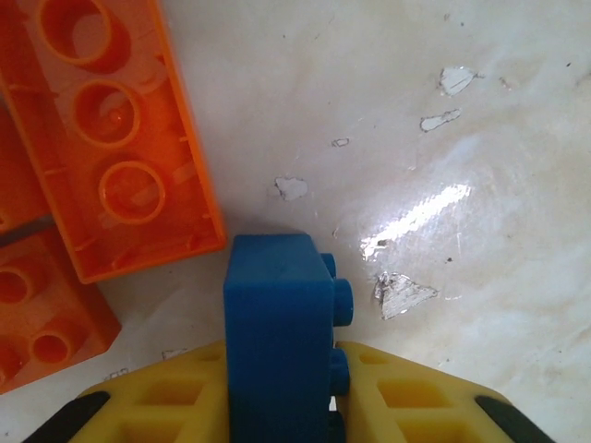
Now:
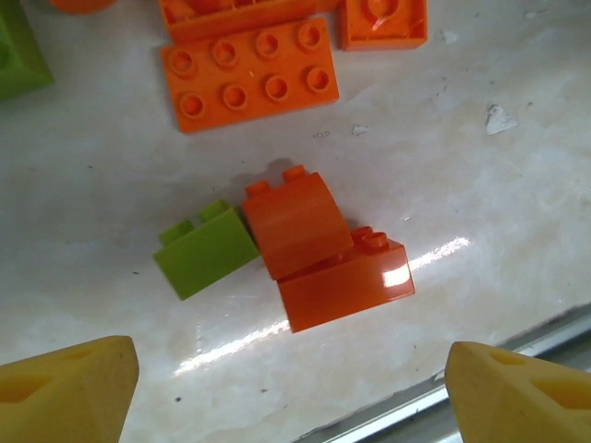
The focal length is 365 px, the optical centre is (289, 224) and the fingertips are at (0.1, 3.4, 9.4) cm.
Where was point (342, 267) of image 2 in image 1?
out of view
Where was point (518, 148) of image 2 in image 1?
[437, 326]
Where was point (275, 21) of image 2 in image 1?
out of view
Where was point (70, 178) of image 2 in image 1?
out of view
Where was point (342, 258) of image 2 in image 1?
out of view
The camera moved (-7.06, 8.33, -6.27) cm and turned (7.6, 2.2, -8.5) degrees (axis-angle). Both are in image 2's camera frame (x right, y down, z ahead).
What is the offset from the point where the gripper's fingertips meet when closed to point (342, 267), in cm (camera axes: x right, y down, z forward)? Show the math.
Match in image 1: out of view, so can't triangulate
Depth by eye ≈ 12.8 cm
Right of the camera = (x - centre x) * depth / focal length = (342 - 289) * 12.8 / 365 = 1.9 cm
Down from the camera = (y - centre y) * depth / focal length = (267 - 224) * 12.8 / 365 = 1.5 cm
From the fingertips = (right, down, depth) - fingertips = (1.9, 1.5, 12.8) - (0.1, 3.4, 9.4) = (1.8, -1.9, 3.4) cm
Between the fingers? no
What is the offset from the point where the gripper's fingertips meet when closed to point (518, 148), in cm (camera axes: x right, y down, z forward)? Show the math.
Match in image 1: (437, 326)
Lens distortion: small
With the camera's turn undone = (437, 326) rotated by (-7.6, -2.2, 8.5) degrees = (407, 399)
Disparity in y = 399 - 148 = 251 px
Pixels from centre = 399 - 224 = 175 px
Depth = (focal length * move down - pixels from centre * move ahead) / disparity = (365 * 8.33 - 175 * (-6.27)) / 251 = (3040.45 - (-1097.25)) / 251 = 4137.7 / 251 = 16.5 cm
Right of the camera ≈ 10.5 cm
Down from the camera ≈ -3.5 cm
From the fingertips = (right, down, depth) - fingertips = (10.5, -3.5, 16.5) - (0.1, 3.4, 9.4) = (10.4, -6.9, 7.1) cm
Between the fingers? no
